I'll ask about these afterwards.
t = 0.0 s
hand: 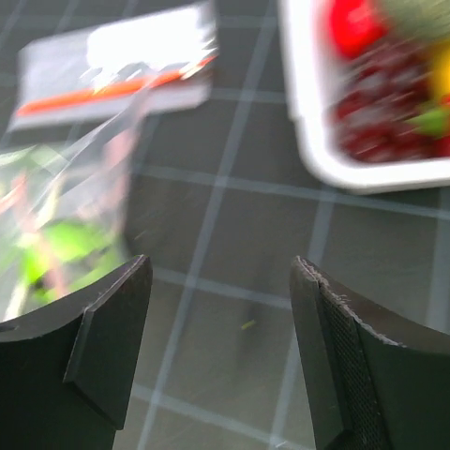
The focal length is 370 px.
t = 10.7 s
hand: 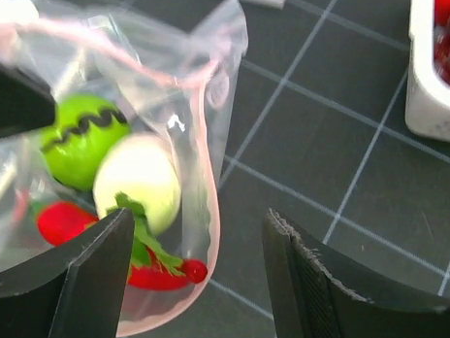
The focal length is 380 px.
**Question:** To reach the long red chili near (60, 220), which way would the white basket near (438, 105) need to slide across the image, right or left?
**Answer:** left

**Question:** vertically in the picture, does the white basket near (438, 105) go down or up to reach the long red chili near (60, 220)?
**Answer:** down

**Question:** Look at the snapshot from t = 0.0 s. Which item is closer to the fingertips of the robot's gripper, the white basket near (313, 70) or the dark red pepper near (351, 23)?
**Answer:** white basket

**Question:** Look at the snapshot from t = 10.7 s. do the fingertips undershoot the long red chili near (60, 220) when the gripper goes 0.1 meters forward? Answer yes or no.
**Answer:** No.

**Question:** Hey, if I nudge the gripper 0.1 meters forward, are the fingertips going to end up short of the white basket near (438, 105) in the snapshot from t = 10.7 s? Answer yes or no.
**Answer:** Yes.

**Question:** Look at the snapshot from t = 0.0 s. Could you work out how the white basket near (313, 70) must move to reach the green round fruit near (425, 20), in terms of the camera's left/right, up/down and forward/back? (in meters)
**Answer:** 0.068 right; 0.021 up; 0.032 back

